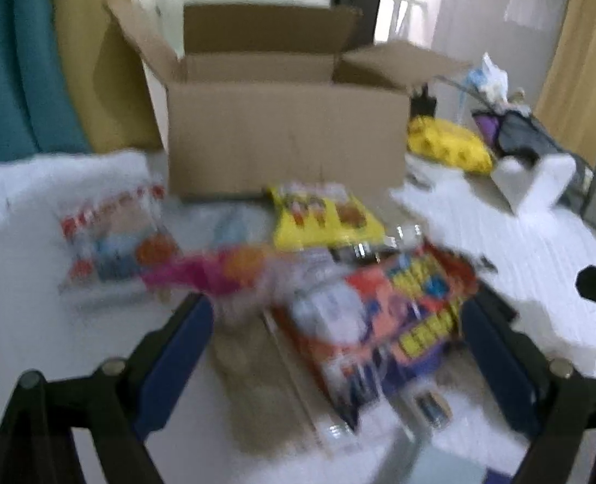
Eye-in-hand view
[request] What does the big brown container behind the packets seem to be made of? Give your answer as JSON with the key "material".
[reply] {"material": "cardboard"}
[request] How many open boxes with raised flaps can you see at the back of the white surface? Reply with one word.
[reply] One
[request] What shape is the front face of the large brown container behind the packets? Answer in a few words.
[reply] Roughly rectangular
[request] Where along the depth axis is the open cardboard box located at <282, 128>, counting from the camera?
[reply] 310 millimetres
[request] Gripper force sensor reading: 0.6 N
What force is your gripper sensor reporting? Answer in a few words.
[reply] 0.6 N
